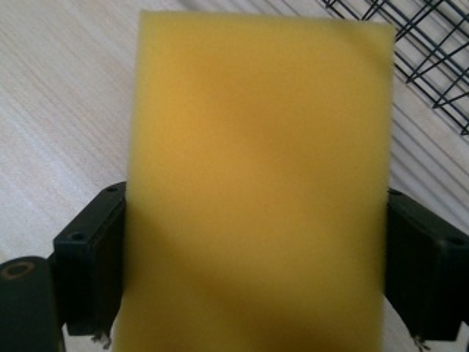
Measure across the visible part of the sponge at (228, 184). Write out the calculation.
Real size ≈ 6.7 cm
Edge pixels: (128, 180), (386, 191)
Apparent size = √((386 - 128)² + (191 - 180)²) = 258 px
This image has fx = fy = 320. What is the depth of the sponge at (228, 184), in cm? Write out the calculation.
Depth = focal length × real size / apparent size = 320 × 6.7 / 258 = 8.3 cm
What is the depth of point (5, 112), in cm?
11.9
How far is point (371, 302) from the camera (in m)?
0.08
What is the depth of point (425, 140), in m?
0.12
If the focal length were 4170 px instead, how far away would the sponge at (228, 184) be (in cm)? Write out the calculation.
Depth = focal length × real size / apparent size = 4170 × 6.7 / 258 = 108.3 cm
